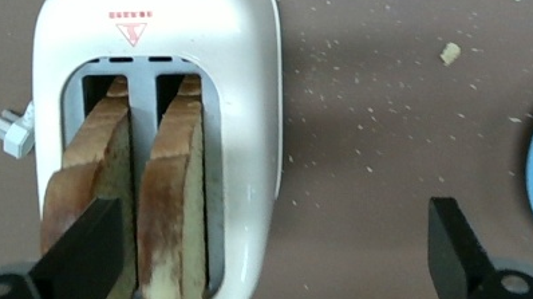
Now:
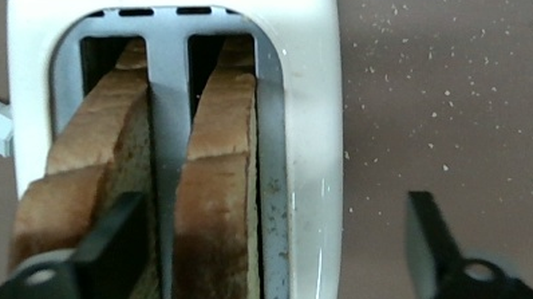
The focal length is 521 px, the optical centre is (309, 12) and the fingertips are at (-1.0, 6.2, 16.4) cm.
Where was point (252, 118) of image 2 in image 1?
[196, 132]
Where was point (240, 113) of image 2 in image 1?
[186, 129]
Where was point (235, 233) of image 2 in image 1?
[175, 202]
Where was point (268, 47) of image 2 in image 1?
[210, 84]
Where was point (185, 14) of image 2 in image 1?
[154, 61]
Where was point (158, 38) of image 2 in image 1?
[136, 76]
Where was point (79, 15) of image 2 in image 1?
[82, 61]
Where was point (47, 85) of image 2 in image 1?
[60, 108]
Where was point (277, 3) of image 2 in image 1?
[217, 55]
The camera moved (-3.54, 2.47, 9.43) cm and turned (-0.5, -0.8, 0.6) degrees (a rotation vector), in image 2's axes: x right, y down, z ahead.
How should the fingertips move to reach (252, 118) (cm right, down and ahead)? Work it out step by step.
In image 1: (196, 132)
Lens distortion: small
With the camera's turn undone = (196, 132) rotated by (0.5, 0.8, -0.6) degrees = (205, 128)
Parallax in x = 205 - 252 = -47 px
Pixels from centre = 205 - 309 = -104 px
Depth = (focal length · move right - pixels from centre · move ahead) / parallax = (521 · (-3.54) - (-104) · 9.43) / (-47) = (-1844.34 - (-980.72)) / (-47) = -863.62 / (-47) = 18.4 cm
Right of the camera = (x - centre x) · depth / focal length = (252 - 309) · 18.4 / 521 = -2.0 cm
Down from the camera = (y - centre y) · depth / focal length = (118 - 12) · 18.4 / 521 = 3.7 cm
Offset = (right, down, depth) - fingertips = (-2.0, 3.7, 18.4) - (-1.0, 6.2, 16.4) = (-1.0, -2.5, 2.0) cm
Would closing now pinch that exact spot? no
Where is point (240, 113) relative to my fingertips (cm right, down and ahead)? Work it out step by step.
In image 1: (186, 129)
Lens distortion: small
With the camera's turn undone = (186, 129) rotated by (0.5, 0.8, -0.6) degrees = (195, 125)
Parallax in x = 195 - 240 = -45 px
Pixels from centre = 195 - 309 = -114 px
Depth = (focal length · move right - pixels from centre · move ahead) / parallax = (521 · (-3.54) - (-114) · 9.43) / (-45) = (-1844.34 - (-1075.02)) / (-45) = -769.32 / (-45) = 17.1 cm
Right of the camera = (x - centre x) · depth / focal length = (240 - 309) · 17.1 / 521 = -2.3 cm
Down from the camera = (y - centre y) · depth / focal length = (113 - 12) · 17.1 / 521 = 3.3 cm
Offset = (right, down, depth) - fingertips = (-2.3, 3.3, 17.1) - (-1.0, 6.2, 16.4) = (-1.3, -2.9, 0.7) cm
Would closing now pinch that exact spot? no
